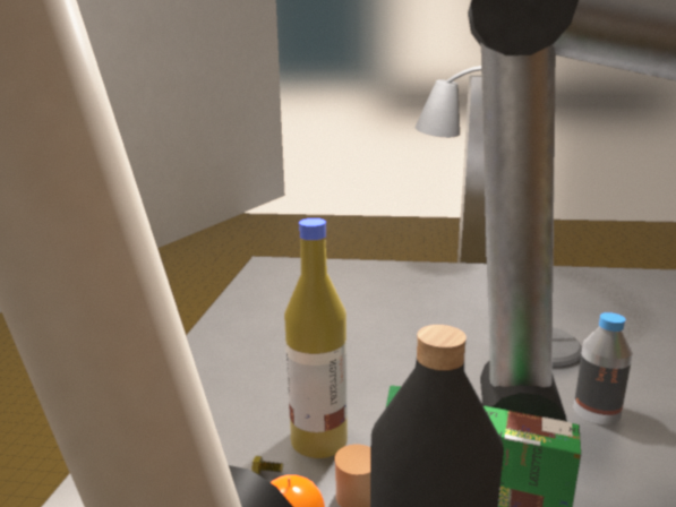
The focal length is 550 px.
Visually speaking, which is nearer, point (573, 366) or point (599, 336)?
point (599, 336)

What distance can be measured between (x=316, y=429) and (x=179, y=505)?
0.410 m

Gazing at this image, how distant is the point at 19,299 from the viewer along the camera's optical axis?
0.247m

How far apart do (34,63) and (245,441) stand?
23.55 inches

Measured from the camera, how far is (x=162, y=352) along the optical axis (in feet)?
0.909

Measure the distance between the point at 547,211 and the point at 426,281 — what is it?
30.03 inches

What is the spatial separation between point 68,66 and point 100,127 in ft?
0.094

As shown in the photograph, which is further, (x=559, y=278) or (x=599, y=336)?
(x=559, y=278)

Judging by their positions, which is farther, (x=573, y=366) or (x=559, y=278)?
(x=559, y=278)

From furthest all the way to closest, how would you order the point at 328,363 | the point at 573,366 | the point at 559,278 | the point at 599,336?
the point at 559,278 > the point at 573,366 > the point at 599,336 > the point at 328,363

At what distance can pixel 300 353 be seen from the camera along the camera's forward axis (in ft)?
2.136

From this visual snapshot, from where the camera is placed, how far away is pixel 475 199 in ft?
6.137

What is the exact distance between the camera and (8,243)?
0.784 feet

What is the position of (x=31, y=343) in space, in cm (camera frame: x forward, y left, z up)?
(25.4, 14.3, -4.2)

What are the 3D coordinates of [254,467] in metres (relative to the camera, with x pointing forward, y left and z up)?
(0.662, 0.102, -0.260)

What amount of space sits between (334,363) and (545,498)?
0.273m

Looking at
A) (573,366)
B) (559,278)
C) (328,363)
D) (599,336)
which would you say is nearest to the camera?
(328,363)

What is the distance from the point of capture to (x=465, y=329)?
3.367ft

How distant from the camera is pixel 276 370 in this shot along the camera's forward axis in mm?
897

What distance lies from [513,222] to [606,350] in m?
0.335

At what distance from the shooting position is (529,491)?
47.3 centimetres

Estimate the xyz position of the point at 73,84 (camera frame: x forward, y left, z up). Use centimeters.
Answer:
(24.3, 11.8, 7.5)

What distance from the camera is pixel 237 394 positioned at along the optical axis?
83.4cm
